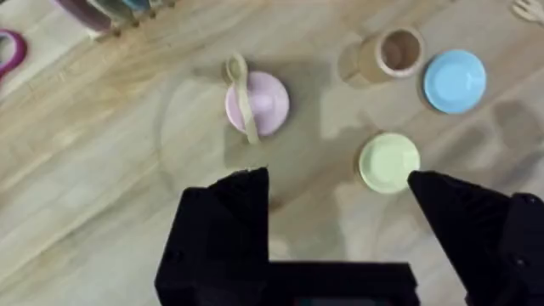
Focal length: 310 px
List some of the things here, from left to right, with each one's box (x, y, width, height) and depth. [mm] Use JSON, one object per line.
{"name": "pink plate", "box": [225, 71, 64, 65], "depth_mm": 392}
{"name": "wooden spoon", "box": [226, 54, 33, 90], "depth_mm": 383}
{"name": "wooden cup", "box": [358, 27, 66, 56], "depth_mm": 365}
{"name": "yellow plate", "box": [359, 133, 62, 61], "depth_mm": 410}
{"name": "blue plate", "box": [423, 50, 63, 64], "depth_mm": 399}

